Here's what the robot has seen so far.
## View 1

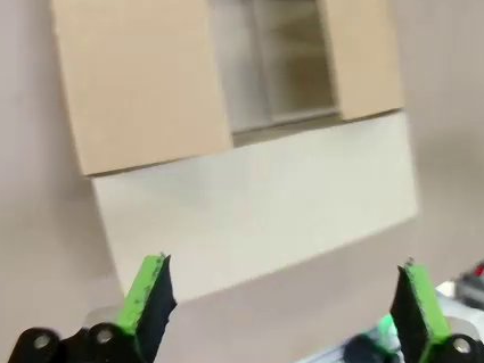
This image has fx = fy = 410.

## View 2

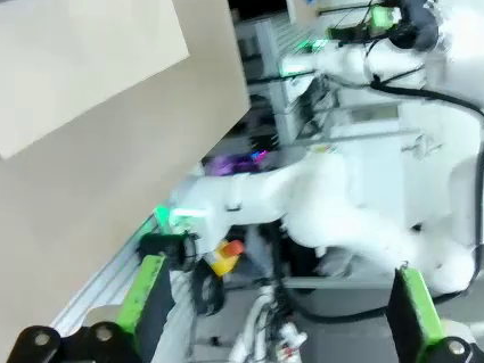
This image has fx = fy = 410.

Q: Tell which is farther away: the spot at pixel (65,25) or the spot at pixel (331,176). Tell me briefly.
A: It's the spot at pixel (331,176).
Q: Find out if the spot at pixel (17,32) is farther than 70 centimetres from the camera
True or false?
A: false
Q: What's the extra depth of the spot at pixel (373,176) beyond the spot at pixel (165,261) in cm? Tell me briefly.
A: 185 centimetres.
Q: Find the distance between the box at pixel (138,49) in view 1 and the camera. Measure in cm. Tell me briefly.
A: Roughly 30 centimetres.
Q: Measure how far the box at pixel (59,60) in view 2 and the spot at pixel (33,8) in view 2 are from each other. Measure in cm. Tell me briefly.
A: It comes to 6 centimetres.
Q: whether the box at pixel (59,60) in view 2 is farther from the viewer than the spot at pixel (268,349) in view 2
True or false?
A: false
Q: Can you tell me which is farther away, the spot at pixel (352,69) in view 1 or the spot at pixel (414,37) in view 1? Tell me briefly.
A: the spot at pixel (414,37) in view 1
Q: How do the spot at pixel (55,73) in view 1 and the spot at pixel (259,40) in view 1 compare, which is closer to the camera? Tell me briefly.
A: The spot at pixel (55,73) in view 1 is closer to the camera.
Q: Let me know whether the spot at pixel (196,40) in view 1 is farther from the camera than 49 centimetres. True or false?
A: false
